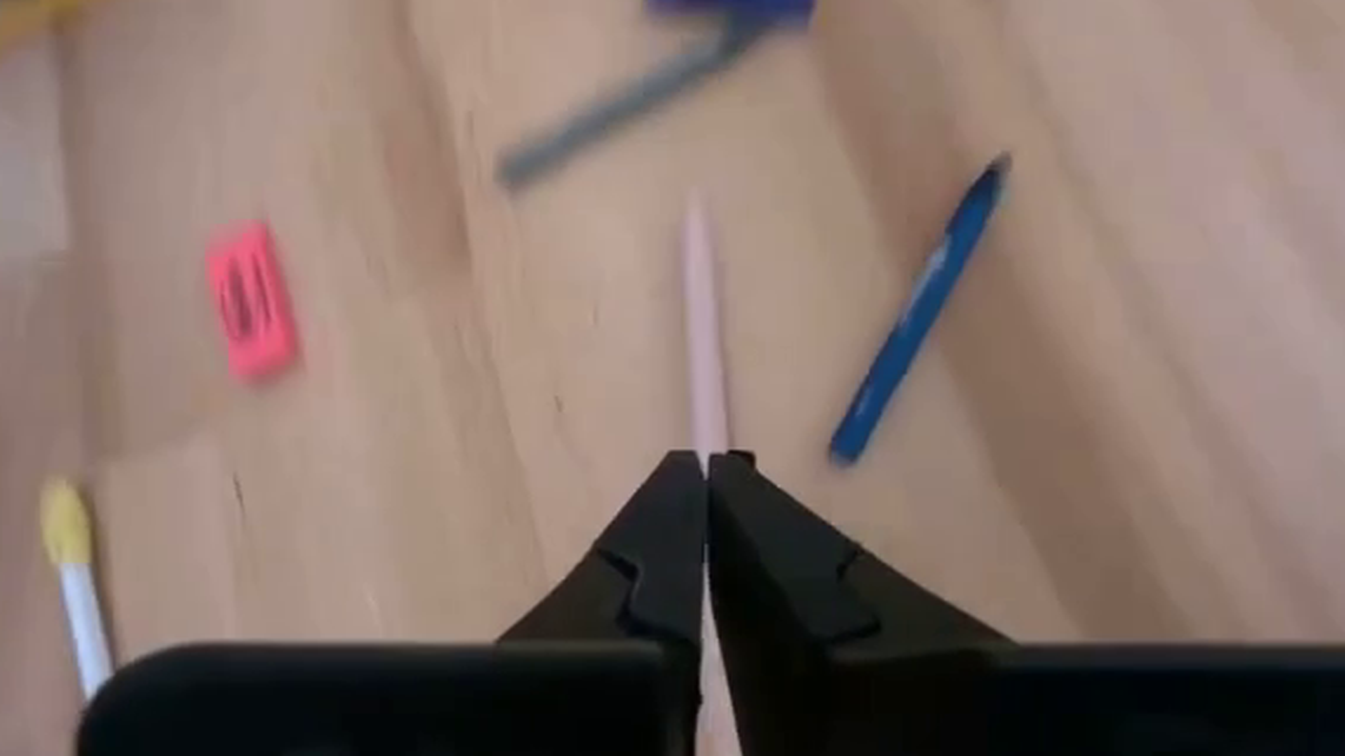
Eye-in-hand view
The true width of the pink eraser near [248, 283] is 23 mm.
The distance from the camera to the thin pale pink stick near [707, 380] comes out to 201 mm.
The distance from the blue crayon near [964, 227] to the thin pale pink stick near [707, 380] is 75 mm.
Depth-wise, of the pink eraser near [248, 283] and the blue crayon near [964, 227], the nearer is the blue crayon.
